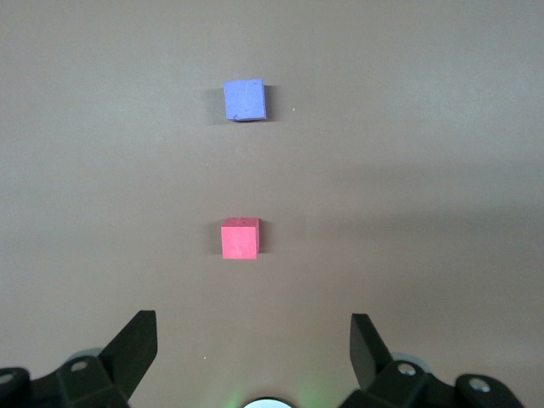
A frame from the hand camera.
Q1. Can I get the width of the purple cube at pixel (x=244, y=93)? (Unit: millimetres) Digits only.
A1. 61

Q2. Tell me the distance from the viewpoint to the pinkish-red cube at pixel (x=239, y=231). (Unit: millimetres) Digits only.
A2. 561

